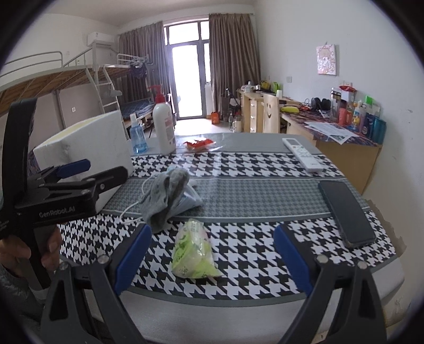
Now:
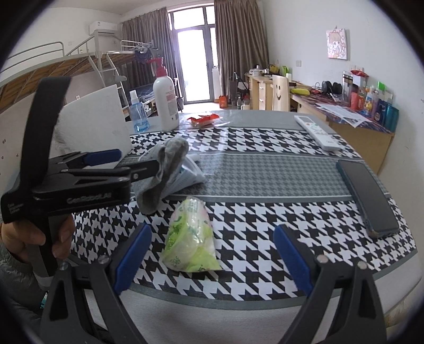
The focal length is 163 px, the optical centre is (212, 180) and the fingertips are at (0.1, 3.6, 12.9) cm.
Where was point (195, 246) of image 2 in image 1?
[199, 258]
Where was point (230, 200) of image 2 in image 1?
[224, 221]
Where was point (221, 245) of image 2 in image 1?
[218, 257]
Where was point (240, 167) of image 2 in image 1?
[232, 191]
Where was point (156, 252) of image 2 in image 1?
[164, 264]
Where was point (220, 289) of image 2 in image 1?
[218, 292]
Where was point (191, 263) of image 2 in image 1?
[196, 271]
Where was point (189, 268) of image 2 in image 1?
[195, 275]
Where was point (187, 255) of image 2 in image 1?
[193, 265]
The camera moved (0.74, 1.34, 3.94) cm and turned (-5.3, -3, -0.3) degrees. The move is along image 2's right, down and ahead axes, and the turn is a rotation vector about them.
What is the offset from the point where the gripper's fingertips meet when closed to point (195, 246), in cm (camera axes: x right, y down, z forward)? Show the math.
In image 1: (199, 258)
Lens distortion: too large to triangulate
Estimated depth ≈ 12.0 cm
Right of the camera ≈ -1.3 cm
Down from the camera ≈ 5.2 cm
Offset = (right, down, depth) − fingertips = (-1.3, 5.2, 12.0) − (0.1, 3.6, 12.9) = (-1.4, 1.6, -0.9) cm
Between the fingers? maybe
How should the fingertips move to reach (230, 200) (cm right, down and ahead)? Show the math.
In image 1: (224, 221)
Lens distortion: small
With the camera's turn undone = (224, 221) rotated by (5.3, 3, 0.3) degrees = (232, 206)
Disparity in y = 206 − 200 = 6 px, too small to triangulate
Estimated depth ≈ 19.3 cm
Right of the camera ≈ 2.3 cm
Down from the camera ≈ 2.4 cm
Offset = (right, down, depth) − fingertips = (2.3, 2.4, 19.3) − (0.1, 3.6, 12.9) = (2.2, -1.2, 6.4) cm
Between the fingers? no
